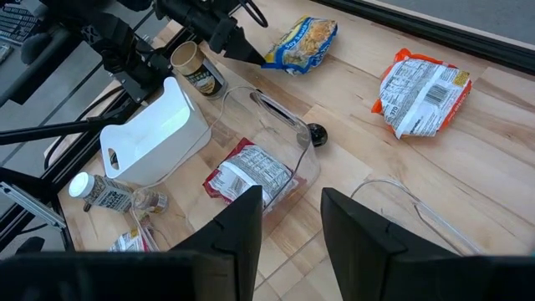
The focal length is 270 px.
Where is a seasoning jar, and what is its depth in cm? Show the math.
Pixel: (103, 192)
Opposite edges: (97, 205), (104, 177)
Apparent size = √((104 - 97)² + (205 - 177)²) = 29 px
True size ≈ 5.2 cm
Distance from the camera = focal length × true size / apparent size = 270 × 5.2 / 29 = 48.4 cm
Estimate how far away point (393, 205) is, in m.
0.361
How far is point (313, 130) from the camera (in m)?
0.425
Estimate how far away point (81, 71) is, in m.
2.562
